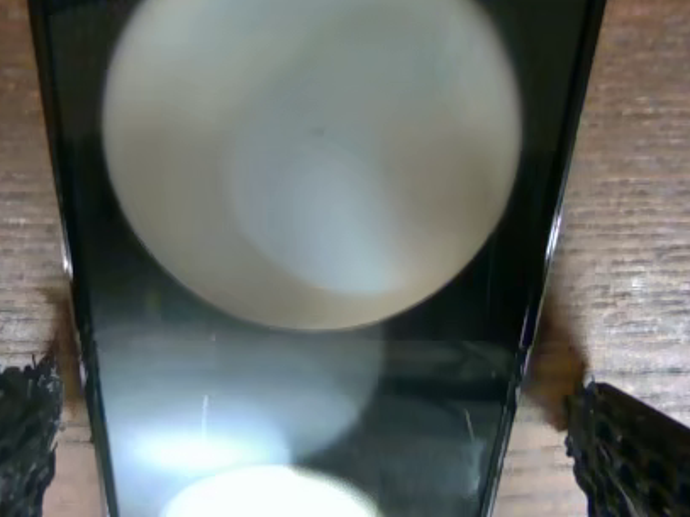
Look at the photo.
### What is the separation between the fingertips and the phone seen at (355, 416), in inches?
It's 0.3 in.

